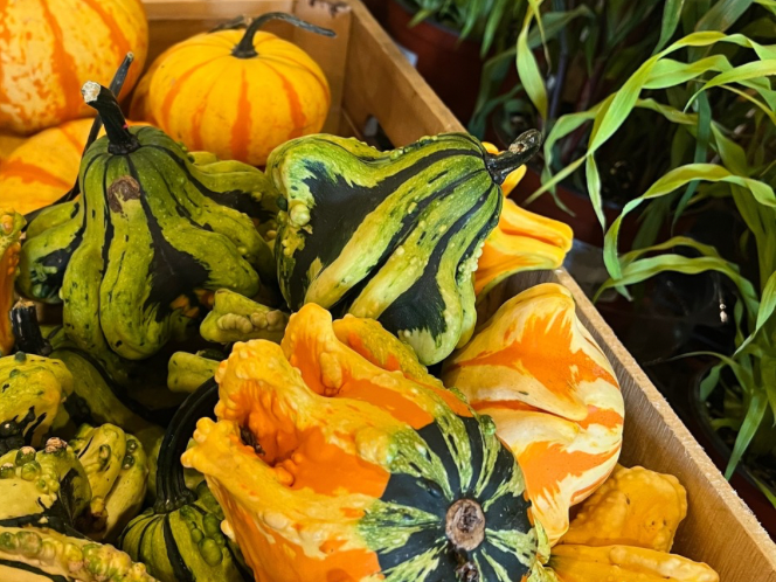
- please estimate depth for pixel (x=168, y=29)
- 90.3 cm
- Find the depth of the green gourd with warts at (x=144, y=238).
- 59.8 cm
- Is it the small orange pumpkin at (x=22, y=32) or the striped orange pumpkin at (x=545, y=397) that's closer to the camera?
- the striped orange pumpkin
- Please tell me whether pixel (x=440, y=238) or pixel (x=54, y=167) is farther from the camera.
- pixel (x=54, y=167)
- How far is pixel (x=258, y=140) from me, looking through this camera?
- 77.1 cm
